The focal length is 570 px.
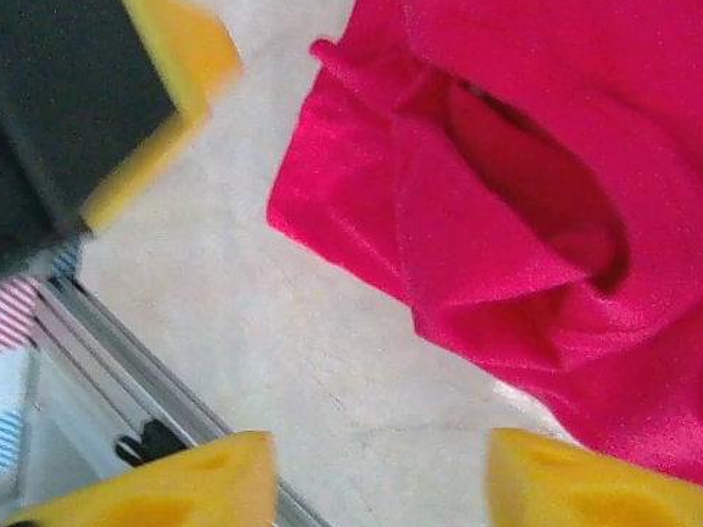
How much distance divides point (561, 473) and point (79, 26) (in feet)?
0.398

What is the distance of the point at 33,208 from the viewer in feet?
0.388

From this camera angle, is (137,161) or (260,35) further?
(260,35)

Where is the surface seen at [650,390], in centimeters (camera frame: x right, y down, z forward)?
(10.7, 4.6, 19.9)

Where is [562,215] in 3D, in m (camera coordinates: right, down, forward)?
(0.077, -0.018, 0.202)

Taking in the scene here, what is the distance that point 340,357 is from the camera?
0.347 metres

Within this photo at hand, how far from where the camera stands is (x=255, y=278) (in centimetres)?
38.4

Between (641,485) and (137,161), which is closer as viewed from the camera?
(641,485)

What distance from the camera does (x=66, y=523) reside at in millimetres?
66

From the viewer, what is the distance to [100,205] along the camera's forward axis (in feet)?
0.388

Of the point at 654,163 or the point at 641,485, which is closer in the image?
the point at 641,485

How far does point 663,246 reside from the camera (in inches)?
7.01

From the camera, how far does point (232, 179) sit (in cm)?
38.5

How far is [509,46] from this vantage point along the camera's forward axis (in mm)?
204

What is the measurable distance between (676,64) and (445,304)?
11.4 centimetres

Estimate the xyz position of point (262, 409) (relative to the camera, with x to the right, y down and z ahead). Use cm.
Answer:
(-6.1, 10.1, 39.8)

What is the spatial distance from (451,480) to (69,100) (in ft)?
0.890

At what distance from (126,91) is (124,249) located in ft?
1.260

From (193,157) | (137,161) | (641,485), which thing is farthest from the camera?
(193,157)

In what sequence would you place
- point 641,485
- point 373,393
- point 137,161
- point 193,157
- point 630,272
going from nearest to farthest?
1. point 641,485
2. point 137,161
3. point 630,272
4. point 373,393
5. point 193,157

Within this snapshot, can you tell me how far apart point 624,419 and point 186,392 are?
0.338 m

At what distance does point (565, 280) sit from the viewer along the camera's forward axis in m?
0.183

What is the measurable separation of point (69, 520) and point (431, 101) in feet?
0.678
